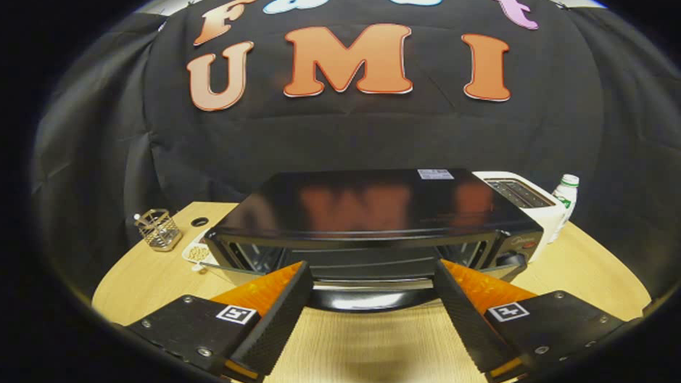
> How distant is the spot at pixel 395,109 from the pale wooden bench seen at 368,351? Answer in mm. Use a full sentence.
As the crow flies, the pale wooden bench seen at 368,351 to the spot at pixel 395,109 is 646 mm.
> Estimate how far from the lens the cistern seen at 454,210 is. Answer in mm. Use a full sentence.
I can't spot any cistern.
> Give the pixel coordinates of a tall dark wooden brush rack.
There isn't a tall dark wooden brush rack in this view.
